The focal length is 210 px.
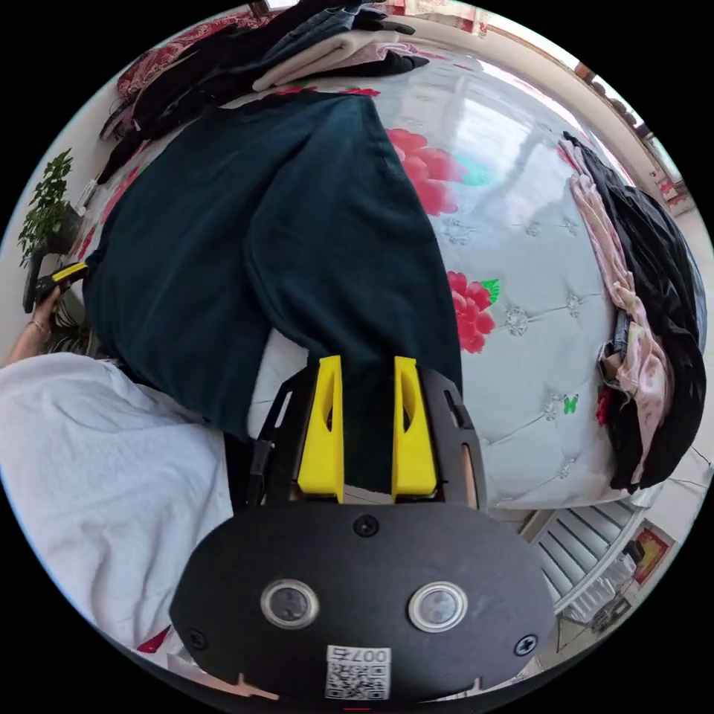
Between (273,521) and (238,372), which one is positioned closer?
(273,521)

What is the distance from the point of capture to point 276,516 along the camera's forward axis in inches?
1.80

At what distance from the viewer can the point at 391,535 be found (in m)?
0.04

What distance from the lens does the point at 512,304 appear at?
0.22 meters

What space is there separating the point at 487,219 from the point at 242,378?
1.244ft

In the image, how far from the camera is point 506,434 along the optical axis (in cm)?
22.2

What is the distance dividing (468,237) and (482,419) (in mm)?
228

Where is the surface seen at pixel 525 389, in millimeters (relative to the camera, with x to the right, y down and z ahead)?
(220, 33, 218)

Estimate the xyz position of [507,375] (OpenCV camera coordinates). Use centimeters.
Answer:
(18.8, 1.5, 21.9)

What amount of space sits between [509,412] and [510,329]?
0.10 m

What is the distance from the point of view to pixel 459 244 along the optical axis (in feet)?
0.71

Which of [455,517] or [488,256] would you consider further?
[488,256]

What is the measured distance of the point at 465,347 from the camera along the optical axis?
0.729ft

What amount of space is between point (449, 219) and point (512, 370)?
0.21 m

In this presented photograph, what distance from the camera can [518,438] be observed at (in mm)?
221

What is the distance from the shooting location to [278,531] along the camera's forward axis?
4.2cm

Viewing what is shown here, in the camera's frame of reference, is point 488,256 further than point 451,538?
Yes

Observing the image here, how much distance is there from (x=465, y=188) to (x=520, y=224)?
0.10 meters

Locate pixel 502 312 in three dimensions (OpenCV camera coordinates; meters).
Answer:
(0.181, -0.063, 0.218)

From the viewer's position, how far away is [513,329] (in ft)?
0.71

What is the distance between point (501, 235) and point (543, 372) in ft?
0.64
